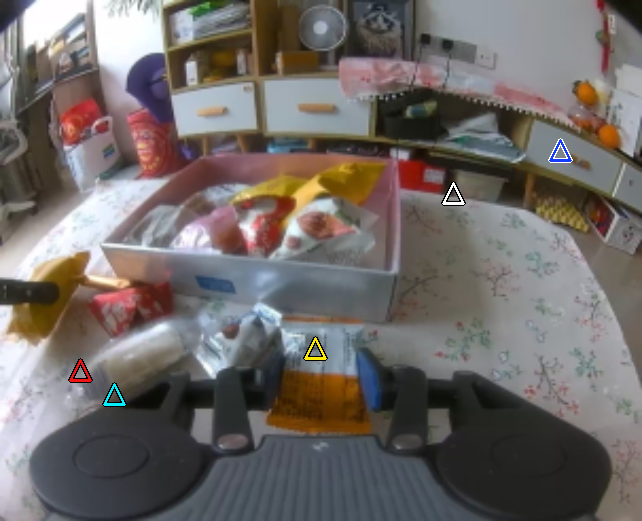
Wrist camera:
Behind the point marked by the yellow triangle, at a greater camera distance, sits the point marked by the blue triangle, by 0.560 meters.
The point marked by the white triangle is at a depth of 0.974 meters.
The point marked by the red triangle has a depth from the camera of 0.168 meters.
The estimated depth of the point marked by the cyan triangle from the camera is 0.147 meters.
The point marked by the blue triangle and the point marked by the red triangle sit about 1.246 meters from each other.
